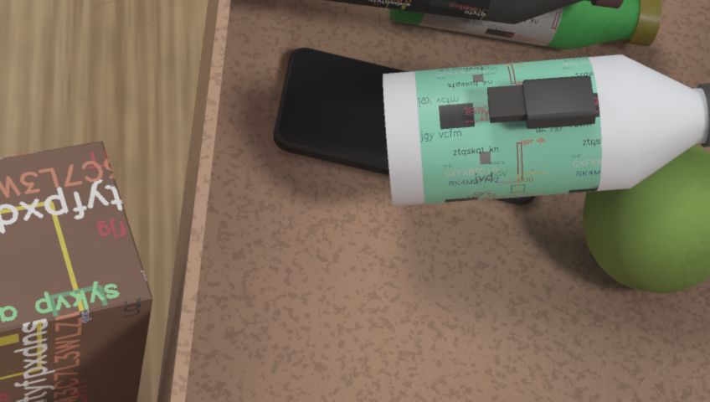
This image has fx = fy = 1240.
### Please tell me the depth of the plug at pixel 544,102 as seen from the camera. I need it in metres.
0.544 m

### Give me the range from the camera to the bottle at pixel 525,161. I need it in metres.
0.560 m

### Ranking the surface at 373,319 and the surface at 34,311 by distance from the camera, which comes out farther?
the surface at 373,319

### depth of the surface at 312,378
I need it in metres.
0.581 m

